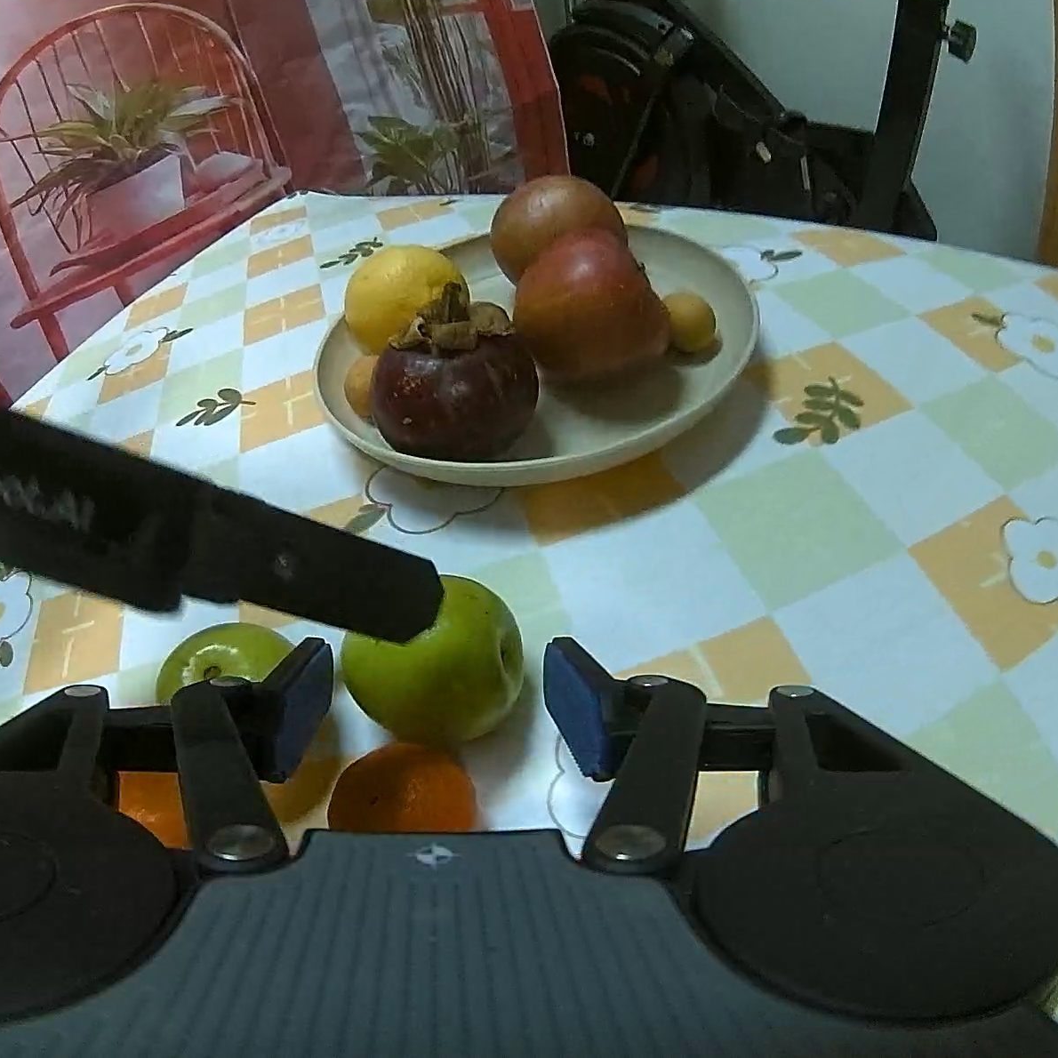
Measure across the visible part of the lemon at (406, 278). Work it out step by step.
Real size ≈ 5.2 cm
Edges: (346, 324), (441, 253)
Apparent size = √((441 - 346)² + (324 - 253)²) = 119 px
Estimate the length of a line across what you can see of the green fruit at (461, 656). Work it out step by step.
Real size ≈ 4.0 cm
Edges: (367, 714), (516, 623)
Apparent size = √((516 - 367)² + (714 - 623)²) = 175 px
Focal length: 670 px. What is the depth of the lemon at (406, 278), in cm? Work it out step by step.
Depth = focal length × real size / apparent size = 670 × 5.2 / 119 = 29.3 cm
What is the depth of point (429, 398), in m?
0.218
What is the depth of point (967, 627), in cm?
14.7
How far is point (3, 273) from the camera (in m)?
0.735
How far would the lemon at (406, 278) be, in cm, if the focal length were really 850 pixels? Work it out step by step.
Depth = focal length × real size / apparent size = 850 × 5.2 / 119 = 37.1 cm
